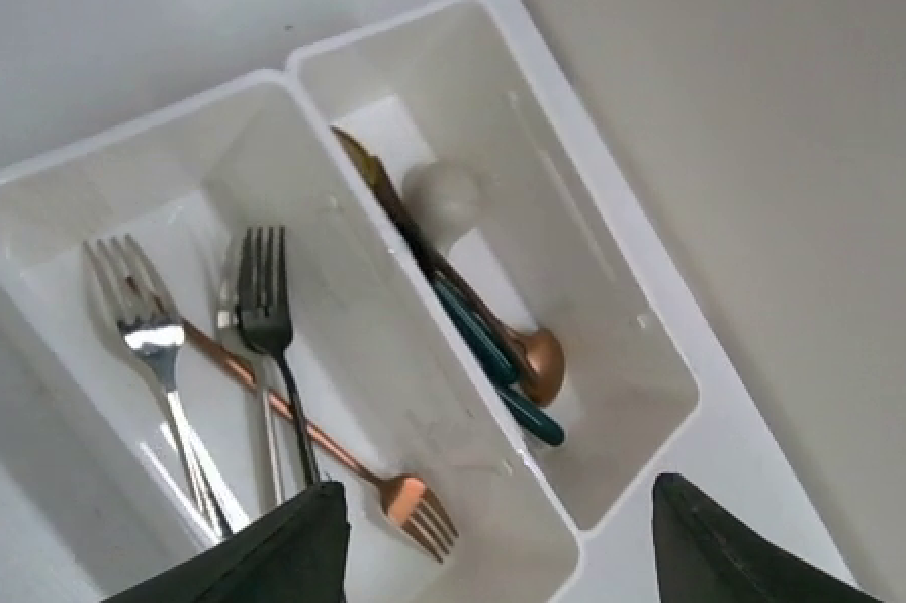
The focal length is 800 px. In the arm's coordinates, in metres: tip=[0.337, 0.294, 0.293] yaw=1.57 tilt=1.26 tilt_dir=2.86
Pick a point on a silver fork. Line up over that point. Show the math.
Silver fork: pixel (144, 312)
Going straight down, the gripper lands at: (124, 570)
Error right in the picture ≈ -0.008 m (measured in the arm's xy plane; from this camera angle, the point appears right of the landing spot)
Error up in the picture ≈ 0.113 m
Picture right, in the arm's axes = (cos(yaw), sin(yaw)) = (cos(1.57), sin(1.57)) = (0.001, 1.000)
Picture up, in the arm's axes = (-sin(yaw), cos(yaw)) = (-1.000, 0.001)
Move = error right * picture right + error up * picture up = -0.008 * (0.001, 1.000) + 0.113 * (-1.000, 0.001) = (-0.113, -0.008) m
New position = tip + move = (0.337, 0.294) + (-0.113, -0.008) = (0.224, 0.286) m
Length of the move = sqrt((-0.113)^2 + (-0.008)^2) = 0.113 m
Lined up already (within 0.02 m)? 0.113 >= 0.02, so no
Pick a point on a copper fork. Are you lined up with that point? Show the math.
Copper fork: pixel (413, 510)
Going straight down, the gripper lands at: (124, 570)
Error right in the picture ≈ 0.135 m
Error up in the picture ≈ 0.035 m
Picture right, in the arm's axes = (cos(yaw), sin(yaw)) = (cos(1.57), sin(1.57)) = (0.001, 1.000)
Picture up, in the arm's axes = (-sin(yaw), cos(yaw)) = (-1.000, 0.001)
Move = error right * picture right + error up * picture up = 0.135 * (0.001, 1.000) + 0.035 * (-1.000, 0.001) = (-0.035, 0.135) m
New position = tip + move = (0.337, 0.294) + (-0.035, 0.135) = (0.302, 0.429) m
Length of the move = sqrt((-0.035)^2 + 0.135^2) = 0.139 m
Lined up (within 0.02 m)? 0.139 >= 0.02, so no
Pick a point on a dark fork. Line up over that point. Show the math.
Dark fork: pixel (265, 322)
Going straight down, the gripper lands at: (124, 570)
Error right in the picture ≈ 0.045 m
Error up in the picture ≈ 0.118 m
Picture right, in the arm's axes = (cos(yaw), sin(yaw)) = (cos(1.57), sin(1.57)) = (0.001, 1.000)
Picture up, in the arm's axes = (-sin(yaw), cos(yaw)) = (-1.000, 0.001)
Move = error right * picture right + error up * picture up = 0.045 * (0.001, 1.000) + 0.118 * (-1.000, 0.001) = (-0.118, 0.045) m
New position = tip + move = (0.337, 0.294) + (-0.118, 0.045) = (0.219, 0.339) m
Length of the move = sqrt((-0.118)^2 + 0.045^2) = 0.126 m
Lined up already (within 0.02 m)? 0.126 >= 0.02, so no
